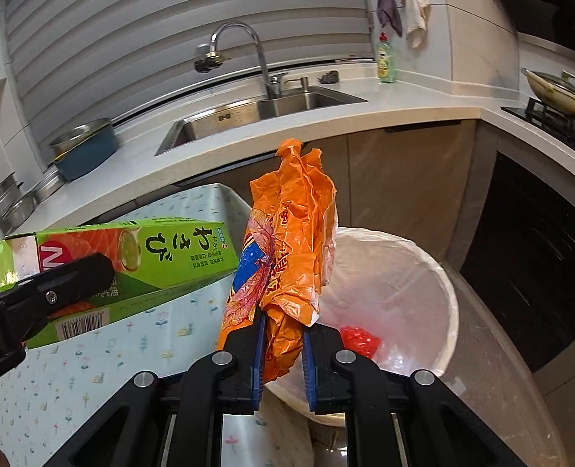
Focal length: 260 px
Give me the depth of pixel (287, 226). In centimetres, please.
roughly 13 cm
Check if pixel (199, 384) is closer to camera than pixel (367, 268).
yes
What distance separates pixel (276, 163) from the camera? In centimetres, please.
roughly 55 cm
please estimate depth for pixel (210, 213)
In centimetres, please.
roughly 41 cm
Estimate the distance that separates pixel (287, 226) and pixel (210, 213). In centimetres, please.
roughly 31 cm
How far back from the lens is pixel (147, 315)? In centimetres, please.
roughly 27 cm
